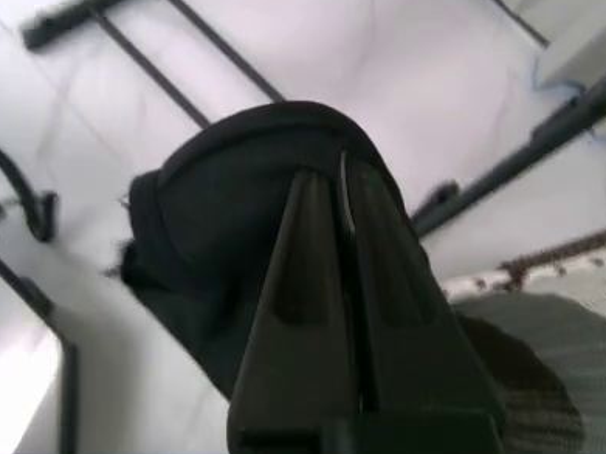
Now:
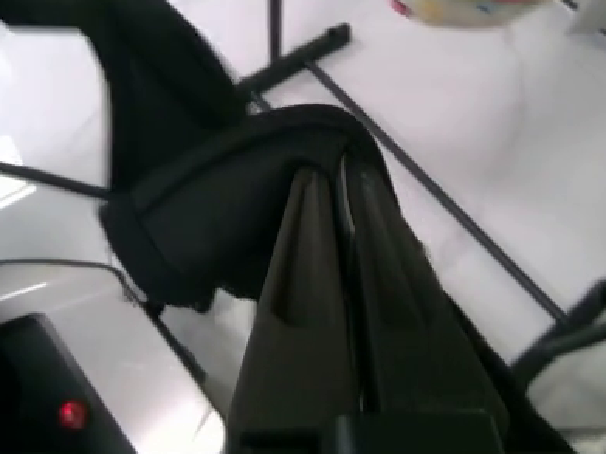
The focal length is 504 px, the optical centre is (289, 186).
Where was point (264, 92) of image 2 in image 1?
[107, 11]
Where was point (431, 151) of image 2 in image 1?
[285, 70]
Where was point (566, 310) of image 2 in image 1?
[410, 215]
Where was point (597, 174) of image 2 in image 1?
[437, 89]
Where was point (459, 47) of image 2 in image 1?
out of view
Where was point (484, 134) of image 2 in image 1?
[336, 53]
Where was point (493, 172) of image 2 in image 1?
[344, 90]
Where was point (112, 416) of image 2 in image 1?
out of view
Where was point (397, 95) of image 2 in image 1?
[250, 15]
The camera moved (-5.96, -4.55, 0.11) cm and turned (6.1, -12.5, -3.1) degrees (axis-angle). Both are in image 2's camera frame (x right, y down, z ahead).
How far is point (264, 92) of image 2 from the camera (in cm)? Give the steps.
In image 1: (107, 11)
Lens distortion: small
Without the rotation = (107, 11) rotated by (-6.1, 12.5, 3.1) degrees = (235, 70)
Disparity in x = 235 - 264 = -29 px
Pixels from centre = 235 - 289 = -54 px
Depth = (focal length × move right - pixels from centre × move ahead) / disparity = (504 × (-5.96) - (-54) × 0.11) / (-29) = (-3003.84 - (-5.94)) / (-29) = -2997.9 / (-29) = 103.4 cm
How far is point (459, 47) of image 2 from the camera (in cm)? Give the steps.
In image 1: out of view, so can't triangulate
Estimated depth ≈ 108.2 cm
